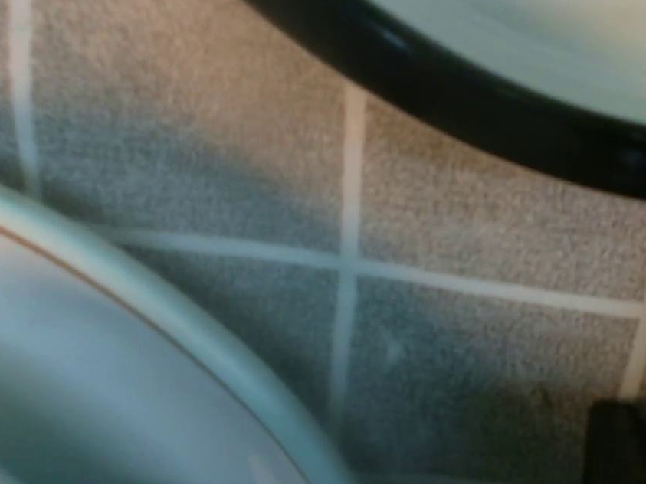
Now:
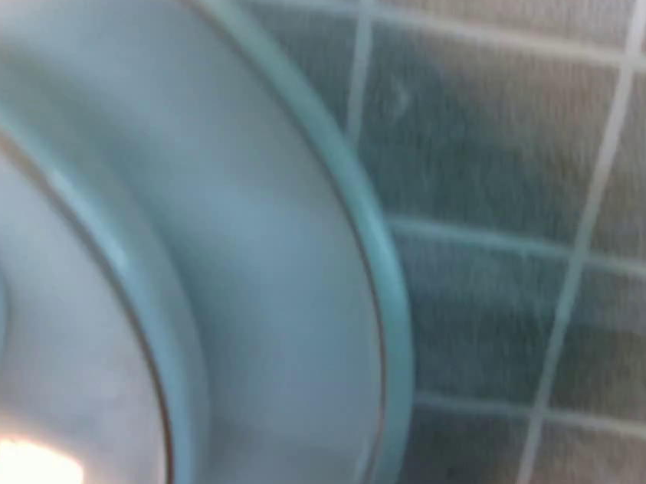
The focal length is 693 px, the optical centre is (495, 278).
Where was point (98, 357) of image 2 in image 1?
out of view
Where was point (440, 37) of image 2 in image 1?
[433, 291]
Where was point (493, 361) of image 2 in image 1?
out of view
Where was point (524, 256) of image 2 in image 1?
out of view
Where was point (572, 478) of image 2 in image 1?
out of view
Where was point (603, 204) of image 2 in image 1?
hidden
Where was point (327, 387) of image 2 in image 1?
out of view
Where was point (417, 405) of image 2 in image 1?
out of view
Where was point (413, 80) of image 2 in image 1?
[404, 332]
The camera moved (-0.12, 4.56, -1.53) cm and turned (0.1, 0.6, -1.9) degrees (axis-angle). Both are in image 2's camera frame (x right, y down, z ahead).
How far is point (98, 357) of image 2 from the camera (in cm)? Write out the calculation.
Same point in image 1: out of view, so can't triangulate
Depth ≈ 14.2 cm
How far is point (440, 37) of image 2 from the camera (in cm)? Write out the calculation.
Same point in image 1: (433, 291)
Lens distortion: small
Corrected for the turn = (433, 291) rotated by (-0.1, -0.6, 1.9) degrees = (425, 290)
Disparity in y = 290 − 37 = 253 px
Pixels from centre = 290 − 278 = 12 px
Depth = (focal length × move down − pixels from centre × move ahead) ÷ disparity = (693 × 4.56 − 12 × (-1.53)) ÷ 253 = (3160.08 − (-18.36)) ÷ 253 = 3178.44 ÷ 253 = 12.6 cm
